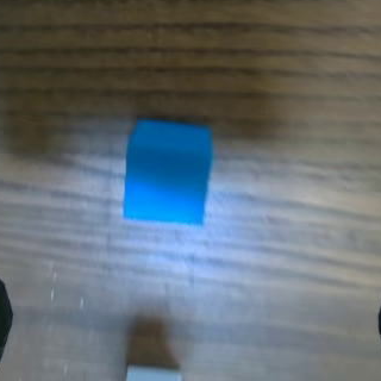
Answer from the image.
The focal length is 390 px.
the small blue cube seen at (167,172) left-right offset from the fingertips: 9 mm left
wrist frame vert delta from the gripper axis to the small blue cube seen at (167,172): 18 mm up
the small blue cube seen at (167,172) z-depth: 125 mm
